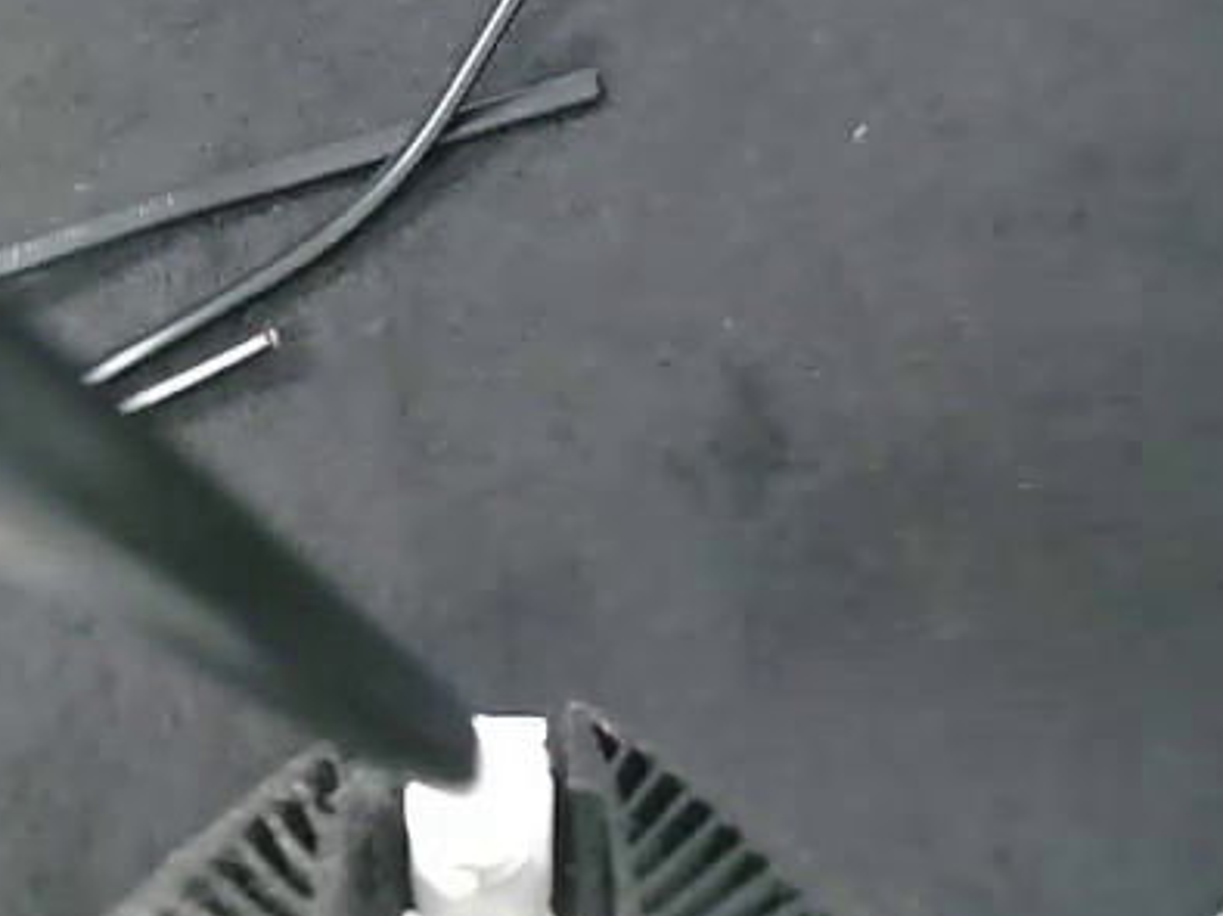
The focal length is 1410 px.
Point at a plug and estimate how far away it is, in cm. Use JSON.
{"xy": [485, 898], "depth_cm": 12.0}
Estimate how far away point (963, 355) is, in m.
0.199
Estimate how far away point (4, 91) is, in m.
0.226
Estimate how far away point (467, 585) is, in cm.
20.3
